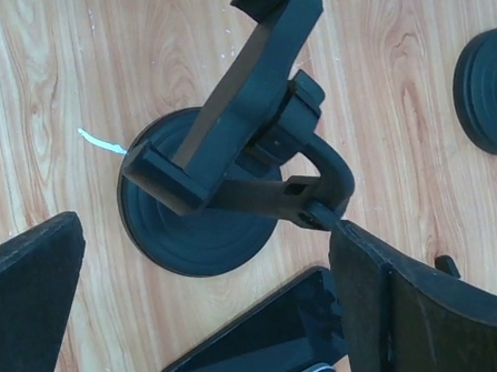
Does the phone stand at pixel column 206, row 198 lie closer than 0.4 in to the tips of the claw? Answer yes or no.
No
